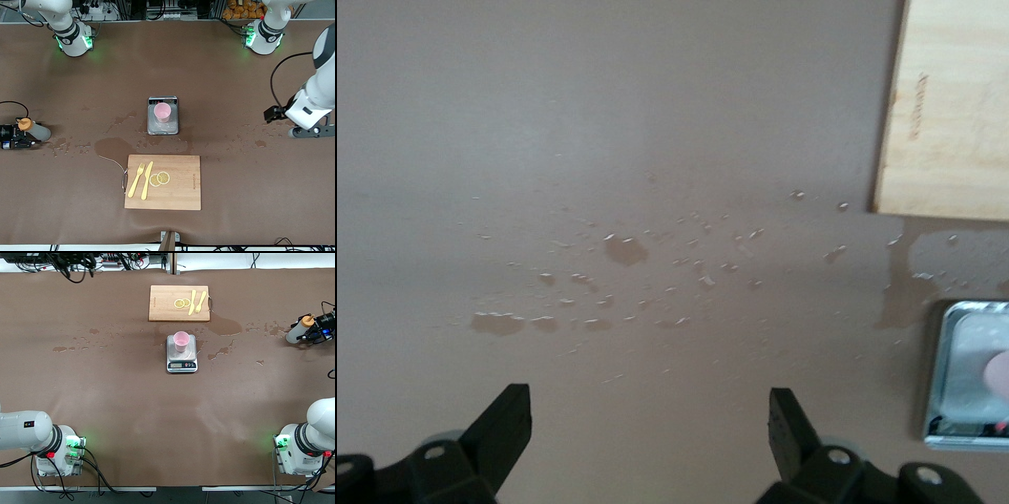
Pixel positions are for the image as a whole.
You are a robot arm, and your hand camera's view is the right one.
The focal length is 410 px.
> What depth does the camera see the cutting board at pixel (955, 115) at (centimetres)? Number only.
44.8
> So which is further, point (979, 160) or point (684, 432)?
point (684, 432)
> Is point (731, 418) farther from the camera than point (624, 16), or is it the other way around?
point (731, 418)
> What depth would a depth sensor at the camera report for point (899, 373) (centimetres)? Number only.
53.4
> Estimate the camera's range to point (939, 99). (Unit: centimetres) Number only.
44.5
> What's the camera's distance to point (823, 260) (centimetres)? Number only.
50.3
> distance the cutting board at pixel (955, 115) and point (731, 418)
(Unit: centimetres) Number only.
45.8
